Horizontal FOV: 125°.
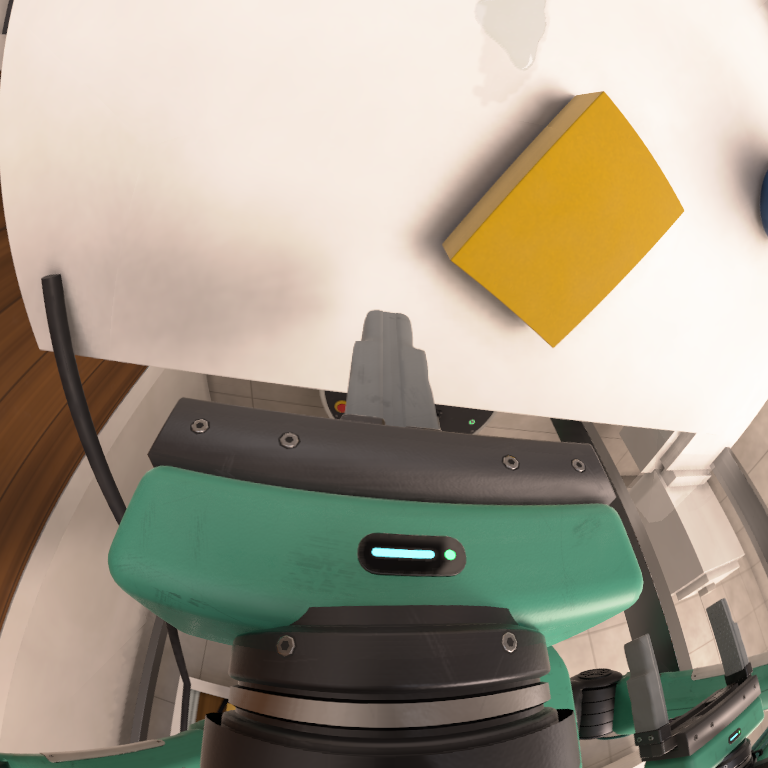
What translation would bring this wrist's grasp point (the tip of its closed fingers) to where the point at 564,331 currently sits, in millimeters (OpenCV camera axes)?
(111, -7, 32)

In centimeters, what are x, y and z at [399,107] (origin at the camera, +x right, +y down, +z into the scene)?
(0.8, -14.7, 14.6)

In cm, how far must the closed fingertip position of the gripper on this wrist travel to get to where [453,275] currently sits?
7.5

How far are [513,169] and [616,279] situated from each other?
8.9 cm

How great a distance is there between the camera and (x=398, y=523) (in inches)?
2.36

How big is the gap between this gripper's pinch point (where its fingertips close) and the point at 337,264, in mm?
70

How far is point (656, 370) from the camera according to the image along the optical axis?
251mm

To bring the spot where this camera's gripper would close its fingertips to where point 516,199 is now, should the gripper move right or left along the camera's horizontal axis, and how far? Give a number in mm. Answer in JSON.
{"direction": "right", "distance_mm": 65}

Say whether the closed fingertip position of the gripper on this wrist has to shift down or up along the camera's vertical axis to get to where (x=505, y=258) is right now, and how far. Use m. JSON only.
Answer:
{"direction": "up", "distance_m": 0.041}

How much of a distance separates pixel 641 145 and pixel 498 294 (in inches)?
4.91

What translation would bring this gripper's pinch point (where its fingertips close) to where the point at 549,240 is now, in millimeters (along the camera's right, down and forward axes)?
(87, -51, -2)

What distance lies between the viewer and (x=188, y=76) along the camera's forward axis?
12.3cm

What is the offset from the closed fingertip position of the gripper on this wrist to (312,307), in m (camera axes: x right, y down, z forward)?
(-0.047, -0.025, 0.059)

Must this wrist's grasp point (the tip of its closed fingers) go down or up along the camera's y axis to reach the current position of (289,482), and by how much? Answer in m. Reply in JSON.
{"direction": "down", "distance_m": 0.044}

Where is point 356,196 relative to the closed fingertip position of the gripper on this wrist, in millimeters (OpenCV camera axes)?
(-16, -81, 16)

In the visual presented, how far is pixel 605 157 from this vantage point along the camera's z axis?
129 millimetres

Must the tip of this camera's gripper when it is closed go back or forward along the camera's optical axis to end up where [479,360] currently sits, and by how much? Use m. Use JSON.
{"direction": "forward", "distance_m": 0.085}

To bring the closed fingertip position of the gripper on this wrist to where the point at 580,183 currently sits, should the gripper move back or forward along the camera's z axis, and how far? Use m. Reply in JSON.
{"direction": "back", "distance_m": 0.023}

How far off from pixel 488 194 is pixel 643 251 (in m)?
0.101

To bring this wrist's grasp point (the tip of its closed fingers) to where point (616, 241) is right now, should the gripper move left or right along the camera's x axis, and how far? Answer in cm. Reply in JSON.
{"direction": "right", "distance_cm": 13.1}
